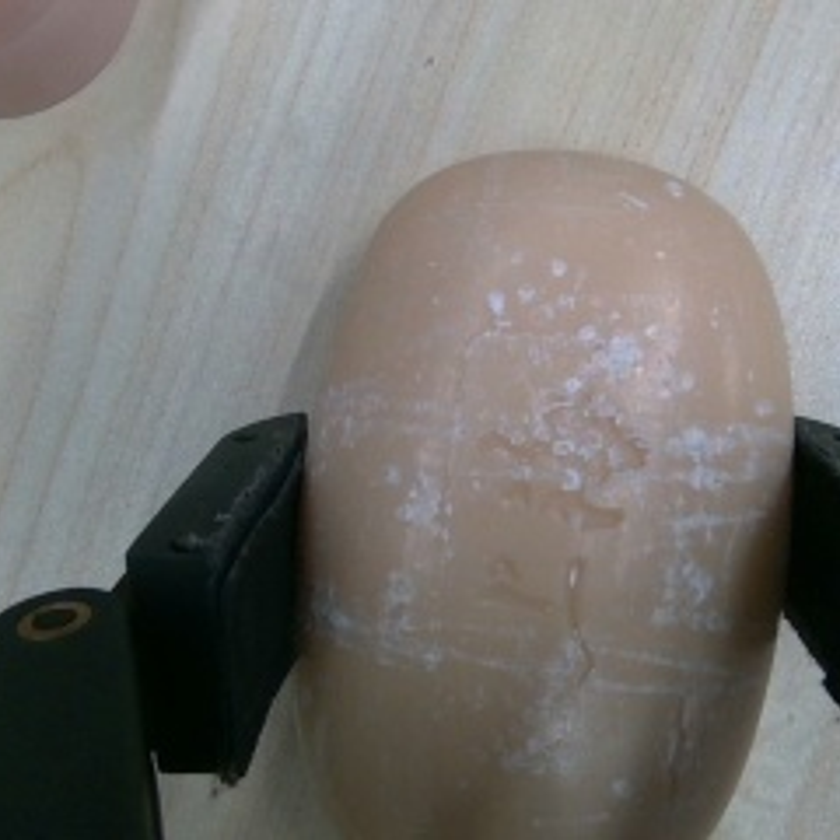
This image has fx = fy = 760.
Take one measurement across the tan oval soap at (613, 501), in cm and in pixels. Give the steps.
Physical span: about 5.0 cm
Opposite edges: (309, 489), (785, 508)
Apparent span = sqrt((785 - 309)^2 + (508 - 489)^2) = 476 px
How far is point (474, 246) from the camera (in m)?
0.077
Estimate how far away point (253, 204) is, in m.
0.108
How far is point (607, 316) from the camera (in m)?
0.074
